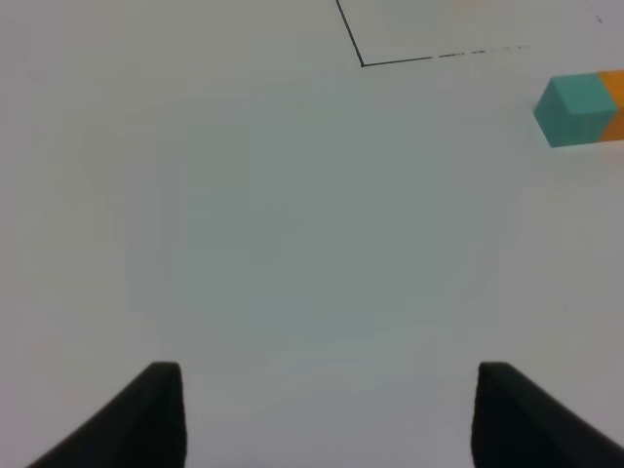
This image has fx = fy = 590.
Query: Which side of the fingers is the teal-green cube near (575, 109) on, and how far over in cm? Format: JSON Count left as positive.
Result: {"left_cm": -19.8}
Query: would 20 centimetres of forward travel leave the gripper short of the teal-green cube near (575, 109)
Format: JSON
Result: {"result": true}
